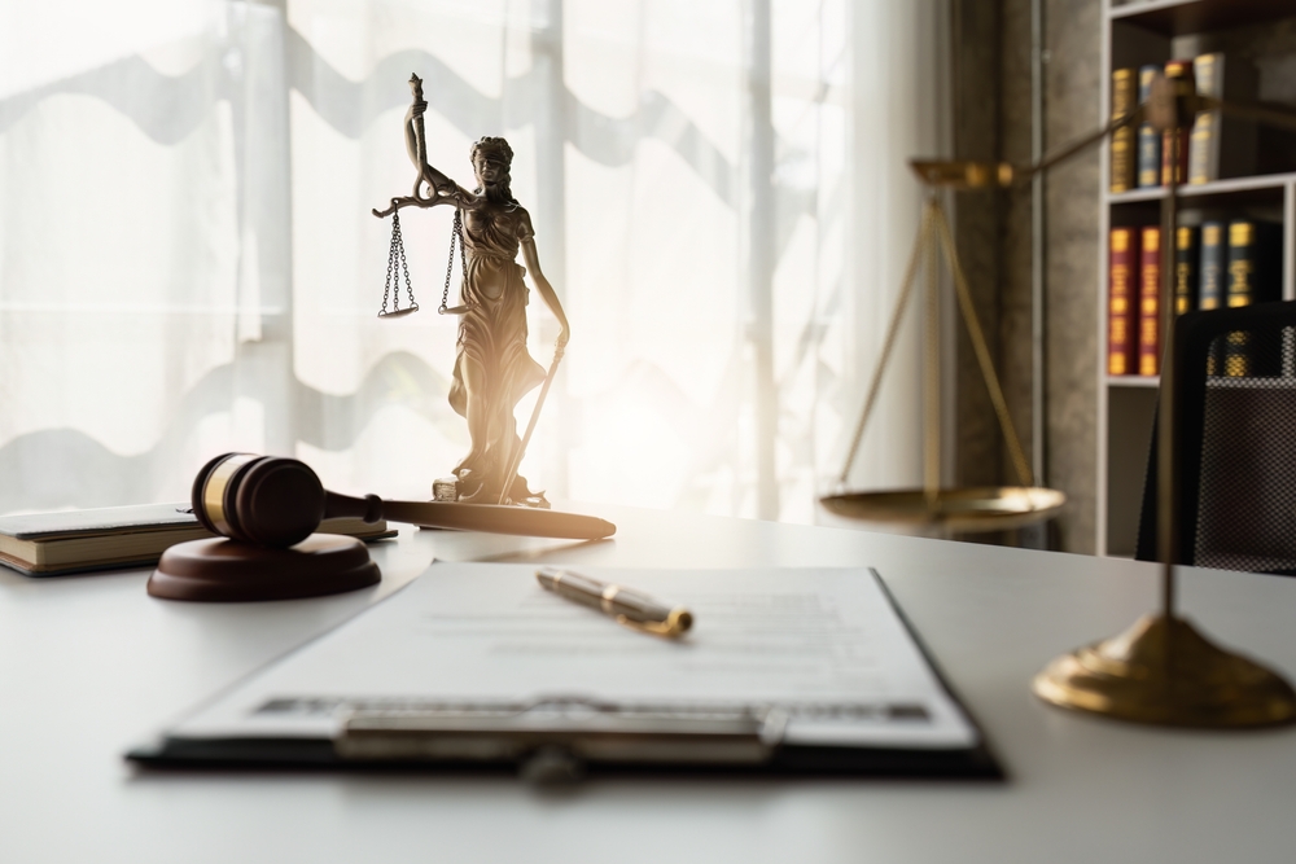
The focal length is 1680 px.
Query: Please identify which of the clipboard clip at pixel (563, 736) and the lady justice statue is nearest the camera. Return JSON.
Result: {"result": "clipboard clip"}
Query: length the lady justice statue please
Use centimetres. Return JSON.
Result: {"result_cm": 28.4}
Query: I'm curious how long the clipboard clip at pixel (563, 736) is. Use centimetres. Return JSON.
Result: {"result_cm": 14.1}
